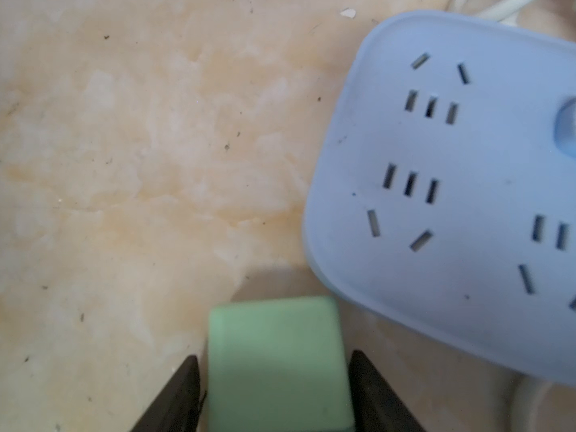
### Where along the depth axis is the blue socket block at pixel column 485, row 192, counting from the camera?
0.081 m

### Depth estimate for the tabletop at pixel column 46, row 192, please.
0.113 m

### In this picture, how far from the camera is the surface at column 489, row 224?
0.080 m

### Estimate how far the blue socket block at pixel column 485, row 192 lies from the green plug at pixel column 278, row 384 in the physical scene.
0.077 m

### does the camera sit more than 0.06 m from the surface at column 97, row 168
yes

### How much farther than the green plug at pixel column 278, row 384 is the surface at column 36, row 217 from the camera?
0.037 m

### The surface at column 212, row 404 — depth?
0.073 m

